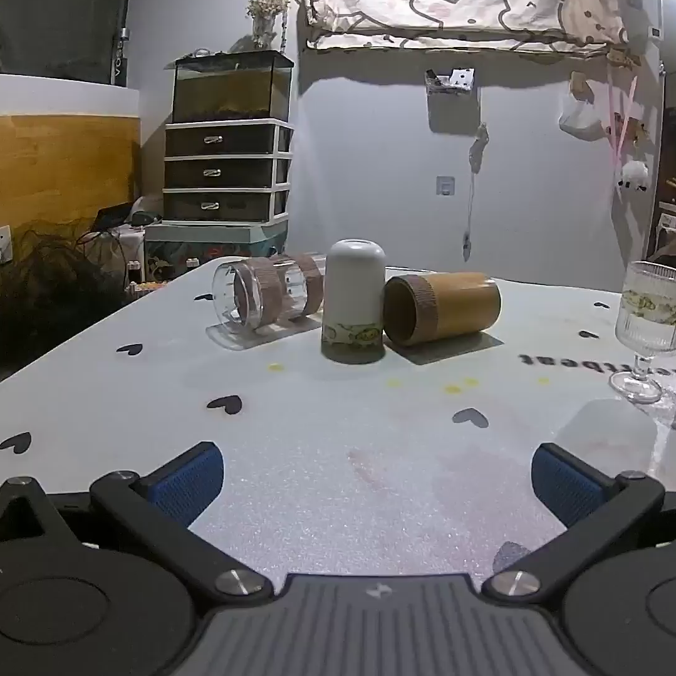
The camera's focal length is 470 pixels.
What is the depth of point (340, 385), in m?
0.396
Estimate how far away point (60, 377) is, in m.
0.359
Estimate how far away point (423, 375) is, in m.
0.425
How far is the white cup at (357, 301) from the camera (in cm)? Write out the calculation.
Real size: about 5.8 cm
Endpoints: (323, 301), (382, 302)
Size in the image = sqrt((382 - 323)^2 + (302 - 301)^2) = 59 px
Depth = focal length * real size / size in the image = 470 * 5.8 / 59 = 46.2 cm
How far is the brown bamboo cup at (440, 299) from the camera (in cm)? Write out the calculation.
Real size: about 6.9 cm
Endpoints: (440, 273), (442, 340)
Size in the image = sqrt((442 - 440)^2 + (340 - 273)^2) = 67 px
Depth = focal length * real size / size in the image = 470 * 6.9 / 67 = 48.4 cm
